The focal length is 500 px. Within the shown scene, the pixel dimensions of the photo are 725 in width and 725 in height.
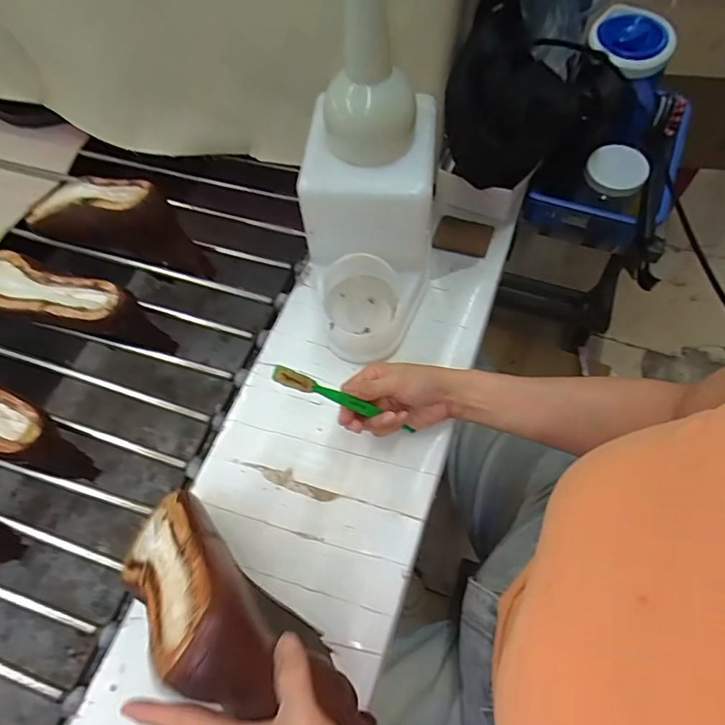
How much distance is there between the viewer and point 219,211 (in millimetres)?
729

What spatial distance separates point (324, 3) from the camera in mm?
432

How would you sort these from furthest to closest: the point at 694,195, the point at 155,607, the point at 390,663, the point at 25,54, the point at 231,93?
the point at 694,195 > the point at 25,54 > the point at 231,93 > the point at 390,663 > the point at 155,607

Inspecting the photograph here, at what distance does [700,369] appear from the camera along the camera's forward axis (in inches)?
55.28

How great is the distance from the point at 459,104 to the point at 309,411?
1.198ft

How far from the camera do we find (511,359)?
1143 millimetres

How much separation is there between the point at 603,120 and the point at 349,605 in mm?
819

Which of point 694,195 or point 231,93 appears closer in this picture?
point 231,93

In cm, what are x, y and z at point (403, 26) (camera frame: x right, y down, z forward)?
(4.9, -39.6, 58.8)

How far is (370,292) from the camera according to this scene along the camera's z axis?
570 millimetres

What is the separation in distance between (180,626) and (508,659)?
0.192m

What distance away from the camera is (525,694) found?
0.267m

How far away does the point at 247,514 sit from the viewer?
0.498 meters

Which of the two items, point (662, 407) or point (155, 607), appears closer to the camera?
point (155, 607)

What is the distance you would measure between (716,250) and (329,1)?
1693 mm

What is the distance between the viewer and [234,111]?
608 millimetres

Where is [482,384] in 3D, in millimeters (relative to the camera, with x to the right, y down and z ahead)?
(119, 22, 495)

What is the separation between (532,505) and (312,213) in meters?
0.407

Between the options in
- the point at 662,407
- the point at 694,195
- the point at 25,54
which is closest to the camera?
the point at 662,407

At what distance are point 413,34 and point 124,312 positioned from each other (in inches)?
19.12

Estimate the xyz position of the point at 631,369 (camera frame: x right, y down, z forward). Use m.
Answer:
(0.793, 0.020, 1.470)

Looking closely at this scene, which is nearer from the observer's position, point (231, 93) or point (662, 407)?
point (662, 407)

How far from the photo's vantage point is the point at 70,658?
62.2 cm
